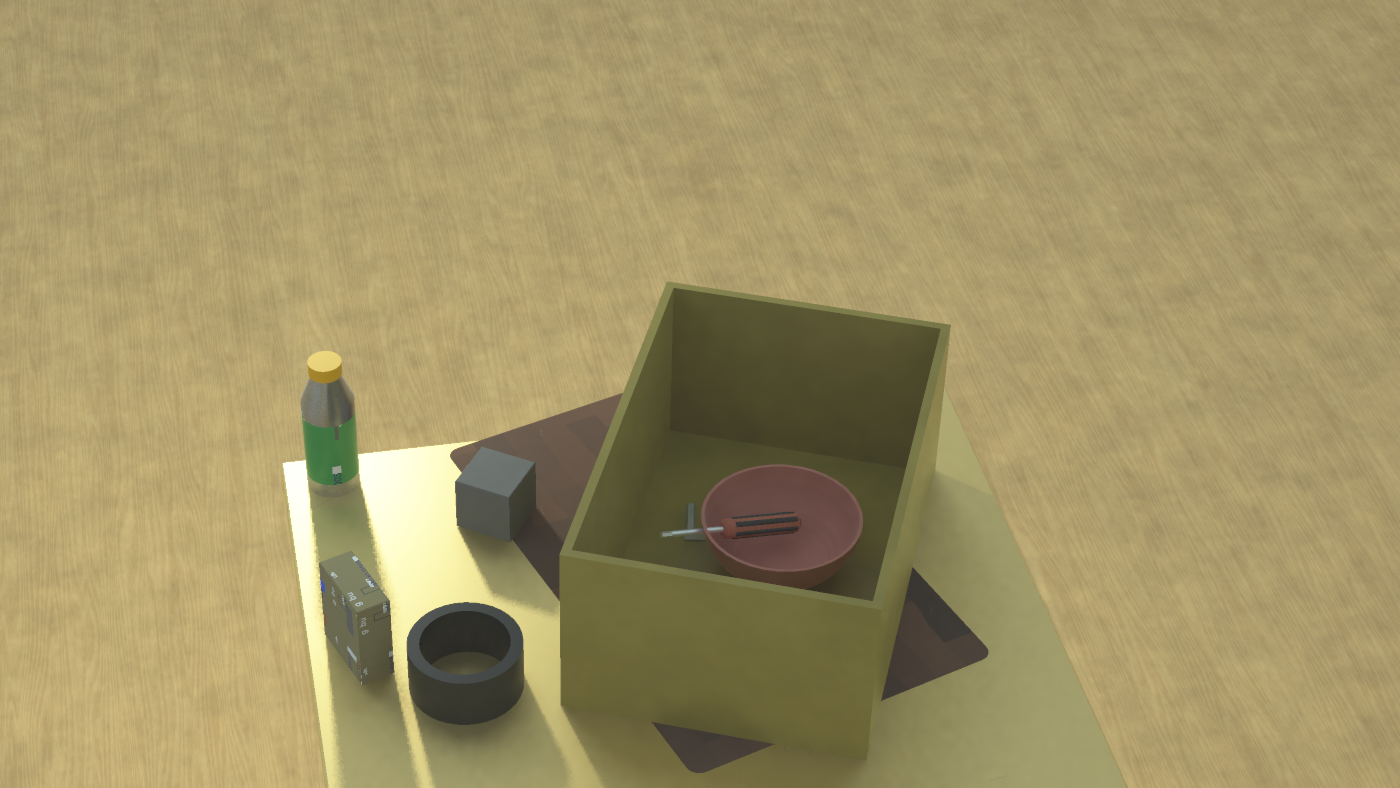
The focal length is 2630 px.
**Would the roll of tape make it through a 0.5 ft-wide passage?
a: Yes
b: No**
a: Yes

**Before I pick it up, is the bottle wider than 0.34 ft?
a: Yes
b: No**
b: No

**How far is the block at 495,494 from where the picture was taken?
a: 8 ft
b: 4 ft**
a: 8 ft

